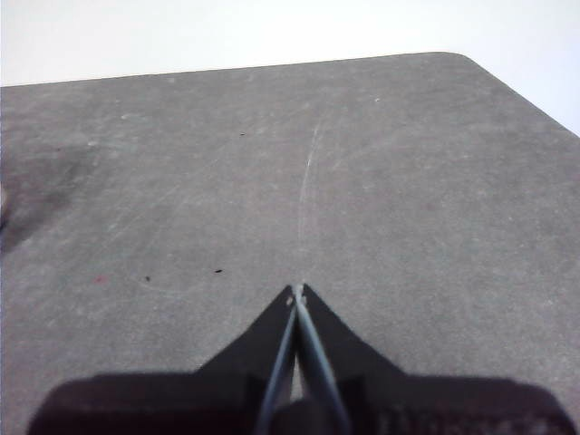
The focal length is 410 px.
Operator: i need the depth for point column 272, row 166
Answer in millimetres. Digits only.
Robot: 430
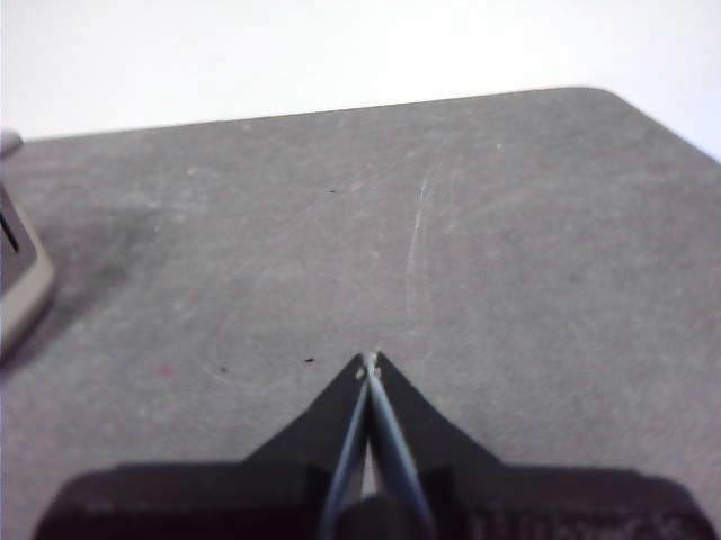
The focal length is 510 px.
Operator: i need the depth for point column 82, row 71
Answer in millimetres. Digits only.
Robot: 689
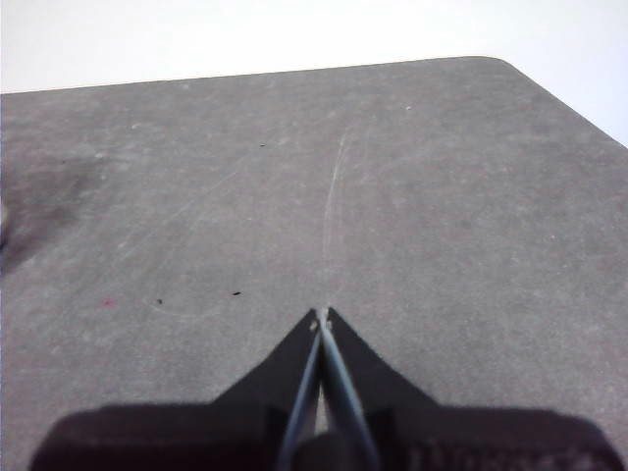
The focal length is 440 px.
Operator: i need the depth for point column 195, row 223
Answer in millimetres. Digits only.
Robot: 378
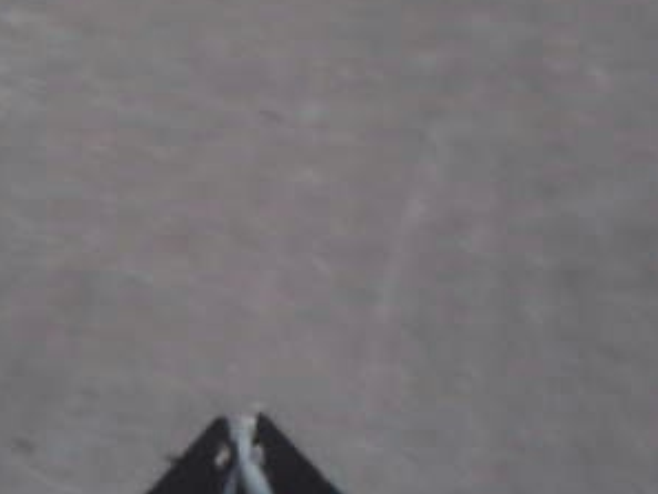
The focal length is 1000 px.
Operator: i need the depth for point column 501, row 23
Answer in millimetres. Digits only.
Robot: 638
